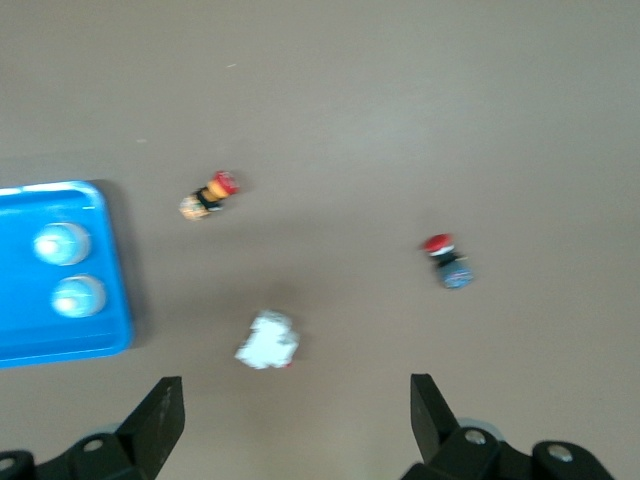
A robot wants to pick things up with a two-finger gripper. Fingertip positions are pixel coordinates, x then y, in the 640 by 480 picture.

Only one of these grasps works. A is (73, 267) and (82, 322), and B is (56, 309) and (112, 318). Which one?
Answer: A

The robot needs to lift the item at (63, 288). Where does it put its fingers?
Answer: [[69, 270], [99, 317]]

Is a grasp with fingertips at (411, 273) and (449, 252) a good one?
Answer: No

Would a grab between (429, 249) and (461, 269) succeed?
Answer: No

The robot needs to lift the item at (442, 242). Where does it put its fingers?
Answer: [[428, 269], [462, 250]]

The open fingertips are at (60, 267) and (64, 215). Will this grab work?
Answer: Yes

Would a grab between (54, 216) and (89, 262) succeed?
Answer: Yes

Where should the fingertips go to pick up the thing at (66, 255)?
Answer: [[57, 215], [78, 269]]

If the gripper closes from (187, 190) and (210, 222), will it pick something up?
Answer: Yes

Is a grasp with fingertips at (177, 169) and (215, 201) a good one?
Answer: No

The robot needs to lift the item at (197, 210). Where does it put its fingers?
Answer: [[199, 180], [226, 213]]

